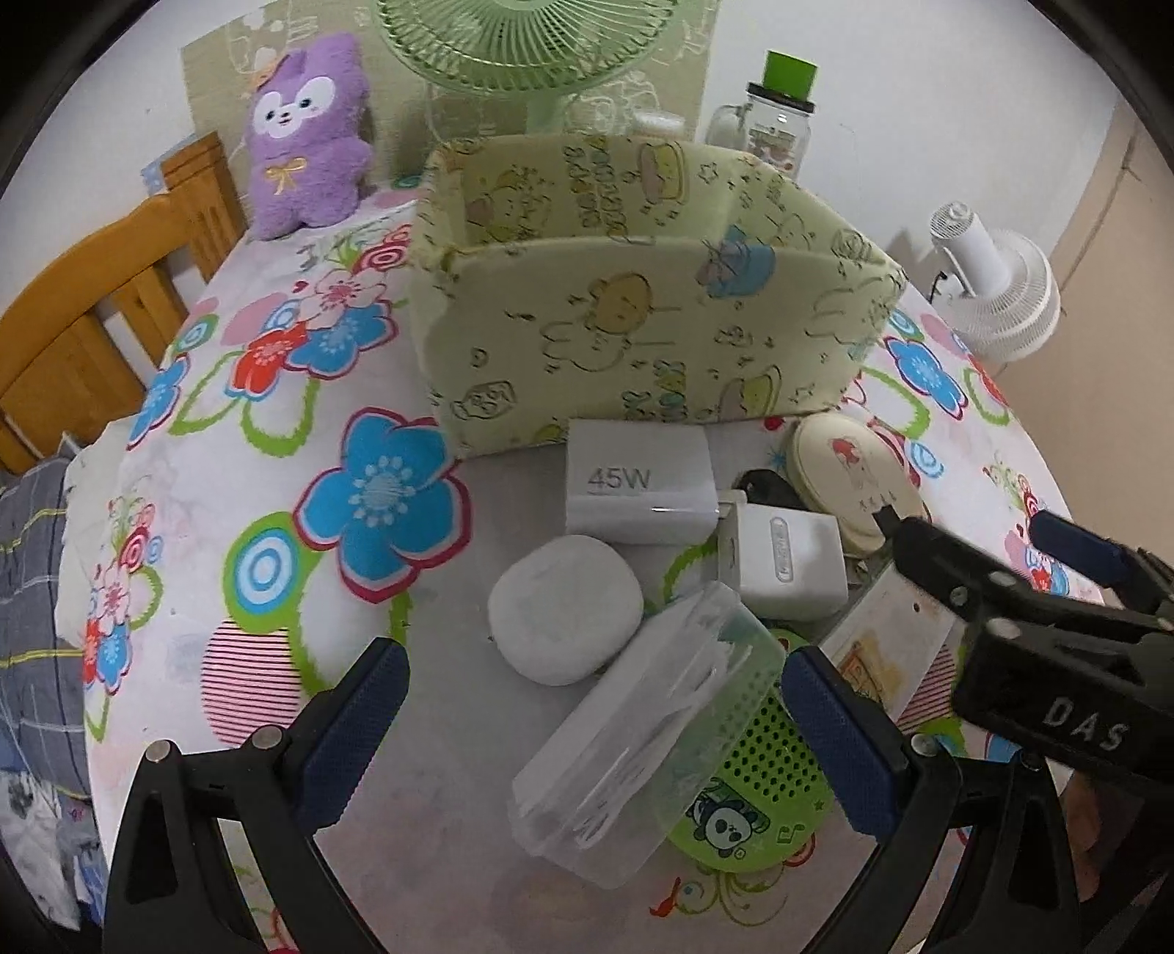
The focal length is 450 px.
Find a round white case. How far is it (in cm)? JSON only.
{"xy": [565, 609], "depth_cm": 14.9}
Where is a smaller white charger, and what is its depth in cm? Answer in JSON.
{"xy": [789, 561], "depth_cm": 15.3}
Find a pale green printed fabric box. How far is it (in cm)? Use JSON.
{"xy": [652, 330], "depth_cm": 14.3}
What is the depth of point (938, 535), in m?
0.100
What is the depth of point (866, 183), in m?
0.476
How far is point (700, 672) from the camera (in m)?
0.117
